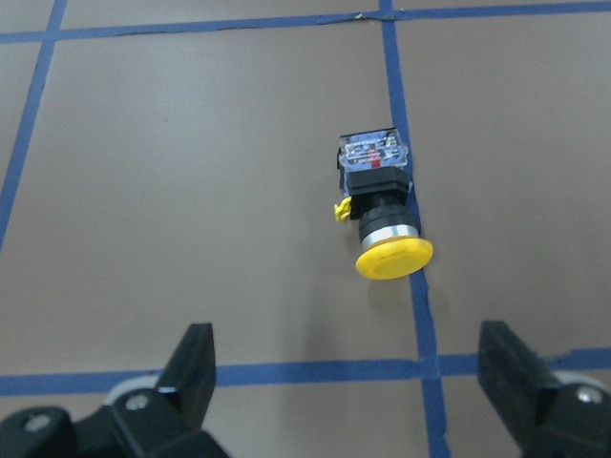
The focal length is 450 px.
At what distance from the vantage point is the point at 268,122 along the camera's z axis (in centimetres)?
28.5

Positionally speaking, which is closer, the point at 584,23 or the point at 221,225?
the point at 221,225

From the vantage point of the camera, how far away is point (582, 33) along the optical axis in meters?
0.302

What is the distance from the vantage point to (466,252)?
0.801ft

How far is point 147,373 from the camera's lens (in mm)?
226

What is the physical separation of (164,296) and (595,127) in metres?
0.273

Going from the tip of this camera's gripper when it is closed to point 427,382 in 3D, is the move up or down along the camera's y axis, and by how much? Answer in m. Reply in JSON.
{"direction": "down", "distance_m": 0.037}

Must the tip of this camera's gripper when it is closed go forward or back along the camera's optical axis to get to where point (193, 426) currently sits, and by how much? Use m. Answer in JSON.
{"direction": "back", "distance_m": 0.041}

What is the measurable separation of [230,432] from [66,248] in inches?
5.54

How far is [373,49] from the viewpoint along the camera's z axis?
30.5 cm

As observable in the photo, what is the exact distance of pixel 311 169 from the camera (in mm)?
270

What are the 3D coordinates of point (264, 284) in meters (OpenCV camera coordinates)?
(-0.026, 0.031, 0.242)

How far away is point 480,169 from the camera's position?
26.4 cm

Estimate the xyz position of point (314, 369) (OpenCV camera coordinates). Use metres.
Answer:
(0.001, 0.071, 0.223)

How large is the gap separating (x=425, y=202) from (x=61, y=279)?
8.26 inches

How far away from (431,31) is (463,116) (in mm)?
74

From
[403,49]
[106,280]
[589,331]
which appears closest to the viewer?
[589,331]

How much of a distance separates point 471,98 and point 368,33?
8.6cm

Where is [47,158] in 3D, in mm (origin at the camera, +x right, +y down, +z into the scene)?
(-169, -43, 282)

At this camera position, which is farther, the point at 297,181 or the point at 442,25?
the point at 442,25

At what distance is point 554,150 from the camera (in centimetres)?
26.7

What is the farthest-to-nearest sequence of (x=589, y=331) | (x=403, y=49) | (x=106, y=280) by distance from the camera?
(x=403, y=49), (x=106, y=280), (x=589, y=331)

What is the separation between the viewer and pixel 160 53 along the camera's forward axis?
0.313 m

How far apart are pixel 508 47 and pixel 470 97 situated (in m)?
0.052

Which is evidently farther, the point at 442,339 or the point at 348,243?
the point at 348,243

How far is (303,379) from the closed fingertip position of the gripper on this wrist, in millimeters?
74

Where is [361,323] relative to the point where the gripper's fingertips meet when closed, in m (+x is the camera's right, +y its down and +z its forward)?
(0.013, 0.011, 0.072)
